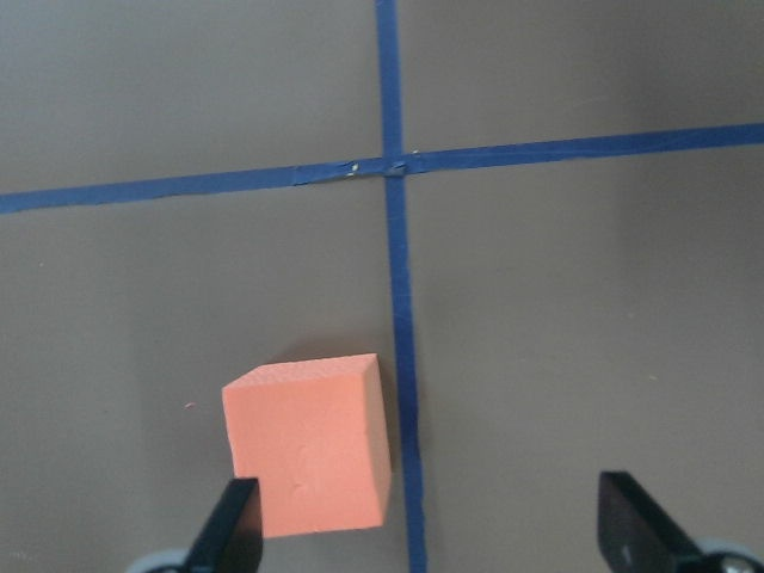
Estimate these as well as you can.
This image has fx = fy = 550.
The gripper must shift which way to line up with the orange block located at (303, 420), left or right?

For the orange block located at (303, 420), it's left.

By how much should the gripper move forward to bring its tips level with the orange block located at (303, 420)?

2.2 inches from the fingertips.

